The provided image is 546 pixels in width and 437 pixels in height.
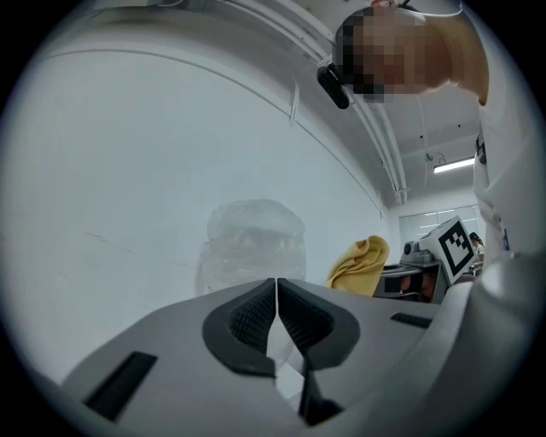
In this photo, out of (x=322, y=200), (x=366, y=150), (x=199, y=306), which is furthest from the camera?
(x=366, y=150)

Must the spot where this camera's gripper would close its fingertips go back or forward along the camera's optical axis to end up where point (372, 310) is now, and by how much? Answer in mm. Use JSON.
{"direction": "back", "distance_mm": 57}

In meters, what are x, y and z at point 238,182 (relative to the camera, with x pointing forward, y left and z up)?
(0.480, 0.140, 0.135)

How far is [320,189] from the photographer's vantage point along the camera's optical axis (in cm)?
82.8

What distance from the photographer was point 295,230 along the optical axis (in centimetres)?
26.0

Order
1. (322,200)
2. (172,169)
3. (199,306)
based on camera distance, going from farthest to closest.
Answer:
(322,200) → (172,169) → (199,306)

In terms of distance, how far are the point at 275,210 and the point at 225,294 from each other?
0.181 meters

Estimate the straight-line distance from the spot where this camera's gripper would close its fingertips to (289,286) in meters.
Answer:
0.017

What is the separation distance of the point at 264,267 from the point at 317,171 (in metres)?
0.813

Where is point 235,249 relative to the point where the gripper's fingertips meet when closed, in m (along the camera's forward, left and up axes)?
(0.099, 0.075, -0.002)

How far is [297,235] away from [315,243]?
50.7 centimetres

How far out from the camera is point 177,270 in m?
0.309

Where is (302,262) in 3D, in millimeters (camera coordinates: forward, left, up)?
(245, -56, -91)

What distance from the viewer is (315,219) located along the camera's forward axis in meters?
0.742

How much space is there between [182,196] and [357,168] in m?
1.927

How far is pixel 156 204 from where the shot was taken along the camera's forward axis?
30.3 cm

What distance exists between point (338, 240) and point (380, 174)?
2.978 meters

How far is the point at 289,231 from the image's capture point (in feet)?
0.815

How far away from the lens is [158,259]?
283 mm

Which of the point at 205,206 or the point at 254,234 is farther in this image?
the point at 205,206

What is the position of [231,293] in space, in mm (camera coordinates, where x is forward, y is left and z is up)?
(82, 31, -55)

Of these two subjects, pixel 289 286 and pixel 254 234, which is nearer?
pixel 289 286

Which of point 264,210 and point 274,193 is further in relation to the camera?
point 274,193

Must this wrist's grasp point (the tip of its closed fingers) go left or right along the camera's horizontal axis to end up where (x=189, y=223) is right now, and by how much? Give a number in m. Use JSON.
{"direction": "left", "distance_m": 0.270}

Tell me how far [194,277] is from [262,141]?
642mm

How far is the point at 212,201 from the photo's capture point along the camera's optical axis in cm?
41.0

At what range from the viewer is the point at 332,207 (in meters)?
0.898
